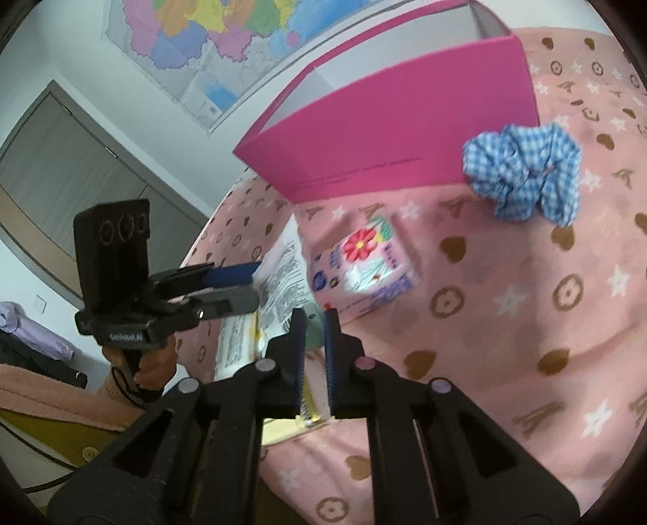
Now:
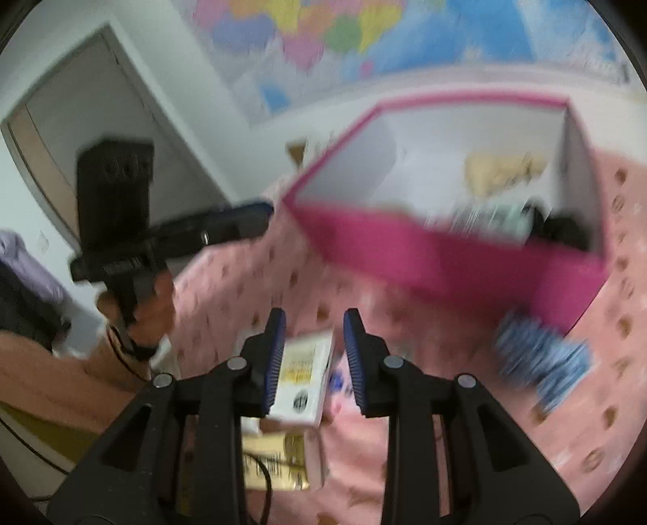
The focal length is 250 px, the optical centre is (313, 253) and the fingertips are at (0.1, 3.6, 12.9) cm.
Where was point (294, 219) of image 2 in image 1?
[258, 176]
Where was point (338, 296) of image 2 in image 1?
[310, 221]
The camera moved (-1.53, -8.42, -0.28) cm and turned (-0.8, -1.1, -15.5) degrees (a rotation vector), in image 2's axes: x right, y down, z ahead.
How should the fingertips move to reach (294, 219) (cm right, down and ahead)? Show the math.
Same point in image 1: (258, 176)
Lens distortion: too large to triangulate
Depth by eye ≈ 27.2 cm
Right of the camera = (x - centre x) · depth / focal length = (294 - 313) · 27.2 / 250 = -2.1 cm
Down from the camera = (y - centre y) · depth / focal length = (219 - 253) · 27.2 / 250 = -3.7 cm
Offset = (right, down, depth) - fingertips = (-2.1, -3.7, 27.2) - (0.1, 3.6, 12.9) = (-2.2, -7.3, 14.3) cm
If I closed now, would that point be between the fingertips? no
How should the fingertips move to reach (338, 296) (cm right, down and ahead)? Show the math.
Same point in image 1: (310, 221)
Lens distortion: small
Without the rotation = (310, 221) rotated by (0.8, 1.1, 15.5) degrees = (324, 218)
Parallax in y = 218 - 296 = -78 px
Pixels from centre = 218 - 253 = -35 px
Depth = (focal length · move down - pixels from centre · move ahead) / parallax = (250 · (-8.42) - (-35) · (-0.28)) / (-78) = (-2105 - 9.8) / (-78) = -2114.8 / (-78) = 27.1 cm
Right of the camera = (x - centre x) · depth / focal length = (338 - 313) · 27.1 / 250 = 2.7 cm
Down from the camera = (y - centre y) · depth / focal length = (296 - 253) · 27.1 / 250 = 4.7 cm
Offset = (right, down, depth) - fingertips = (2.7, 4.7, 27.1) - (0.1, 3.6, 12.9) = (2.6, 1.1, 14.2) cm
If I closed now, would that point be between the fingertips? no
